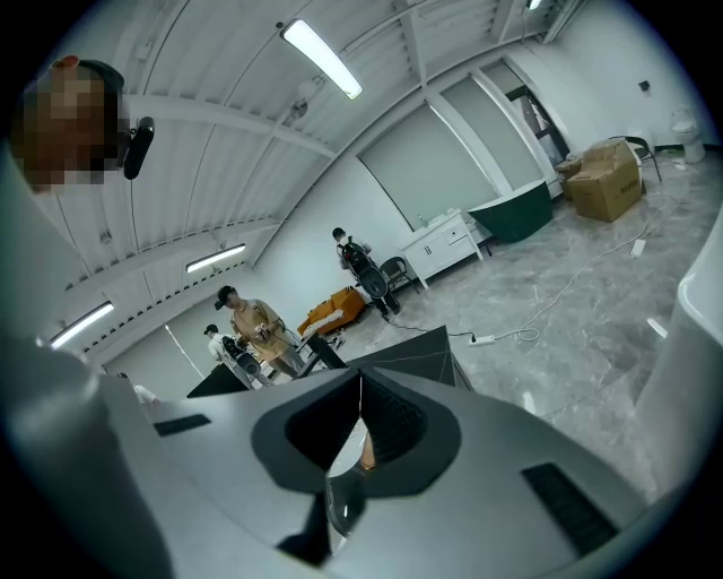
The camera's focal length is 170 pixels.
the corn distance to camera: No corn visible
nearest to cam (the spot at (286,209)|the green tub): The green tub
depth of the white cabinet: 228 cm
